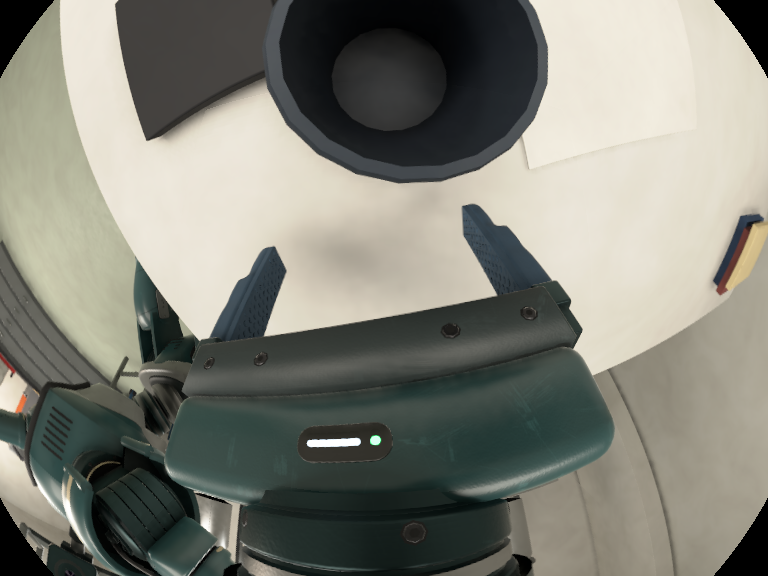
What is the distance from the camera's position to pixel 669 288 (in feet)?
0.943

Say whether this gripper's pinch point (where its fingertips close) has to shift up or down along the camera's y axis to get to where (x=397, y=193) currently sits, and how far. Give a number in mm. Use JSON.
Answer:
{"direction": "up", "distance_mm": 44}

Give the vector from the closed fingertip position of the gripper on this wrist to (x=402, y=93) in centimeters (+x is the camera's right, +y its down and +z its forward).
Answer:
(2.1, -9.9, -0.9)

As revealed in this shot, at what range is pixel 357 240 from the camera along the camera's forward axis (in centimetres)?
21.9

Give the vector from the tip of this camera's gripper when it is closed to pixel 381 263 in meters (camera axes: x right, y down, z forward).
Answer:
(0.007, 0.007, 0.085)

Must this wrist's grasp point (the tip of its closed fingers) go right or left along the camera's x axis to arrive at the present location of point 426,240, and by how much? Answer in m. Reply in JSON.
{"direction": "right", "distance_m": 0.046}

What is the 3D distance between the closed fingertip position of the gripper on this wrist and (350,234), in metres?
0.069

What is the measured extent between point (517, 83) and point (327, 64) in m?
0.104

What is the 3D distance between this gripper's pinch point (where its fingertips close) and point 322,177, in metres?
0.072

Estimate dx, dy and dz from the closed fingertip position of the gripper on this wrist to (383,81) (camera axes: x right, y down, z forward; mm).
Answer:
(9, -105, -15)

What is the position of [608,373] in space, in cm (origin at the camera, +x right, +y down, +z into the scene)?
(214.3, 81.6, 178.1)

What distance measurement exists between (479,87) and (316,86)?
74mm

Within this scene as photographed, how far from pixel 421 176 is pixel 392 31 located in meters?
0.134

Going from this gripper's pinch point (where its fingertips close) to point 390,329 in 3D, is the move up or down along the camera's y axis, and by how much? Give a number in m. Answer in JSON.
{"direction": "down", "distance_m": 0.039}

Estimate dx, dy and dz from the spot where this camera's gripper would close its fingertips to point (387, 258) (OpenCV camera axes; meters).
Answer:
(0.012, 0.003, 0.082)

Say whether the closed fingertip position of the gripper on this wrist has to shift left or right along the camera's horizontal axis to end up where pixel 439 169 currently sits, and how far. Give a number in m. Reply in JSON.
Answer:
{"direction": "right", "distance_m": 0.026}

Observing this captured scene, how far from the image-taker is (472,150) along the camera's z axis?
7.5cm

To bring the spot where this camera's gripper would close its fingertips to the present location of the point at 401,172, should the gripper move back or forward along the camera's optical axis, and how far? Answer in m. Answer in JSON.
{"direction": "back", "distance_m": 0.075}

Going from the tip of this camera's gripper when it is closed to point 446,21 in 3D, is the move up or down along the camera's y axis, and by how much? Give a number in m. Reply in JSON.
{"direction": "up", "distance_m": 0.099}

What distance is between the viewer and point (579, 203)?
197 millimetres
